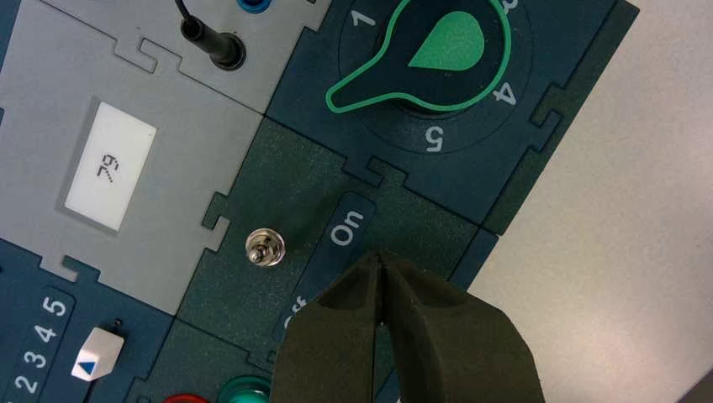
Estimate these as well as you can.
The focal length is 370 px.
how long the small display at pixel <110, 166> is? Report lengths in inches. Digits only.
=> 1.9
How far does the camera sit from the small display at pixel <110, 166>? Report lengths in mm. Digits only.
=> 152
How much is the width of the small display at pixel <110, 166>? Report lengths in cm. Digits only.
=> 2.6
